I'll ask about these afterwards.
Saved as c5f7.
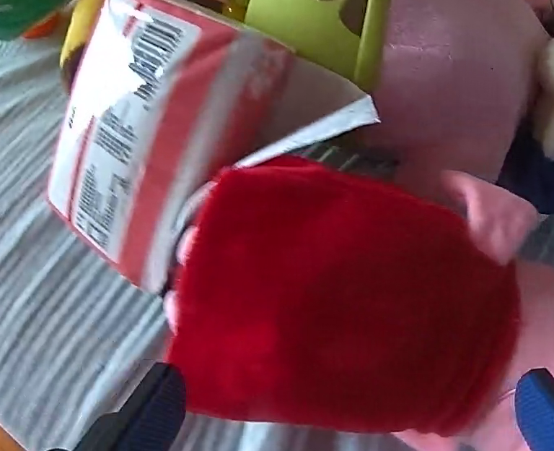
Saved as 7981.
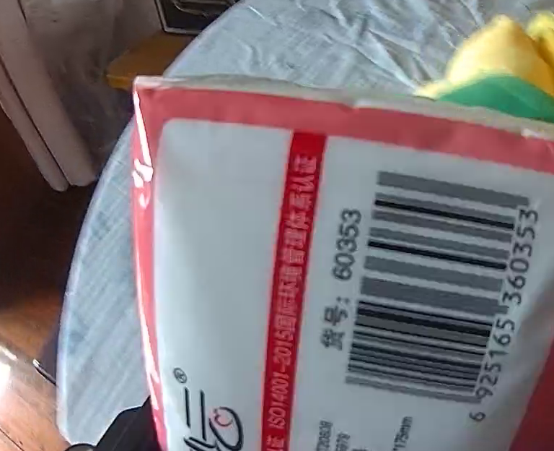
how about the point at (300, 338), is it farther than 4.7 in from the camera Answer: no
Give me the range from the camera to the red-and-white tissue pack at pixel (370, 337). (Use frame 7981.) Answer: The red-and-white tissue pack at pixel (370, 337) sits about 2.4 in away.
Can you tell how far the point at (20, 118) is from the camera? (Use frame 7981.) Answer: Somewhere near 46.4 in.
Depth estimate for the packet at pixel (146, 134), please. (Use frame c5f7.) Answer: 6.4 in or so.
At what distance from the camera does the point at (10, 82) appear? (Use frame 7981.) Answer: 42.7 in.
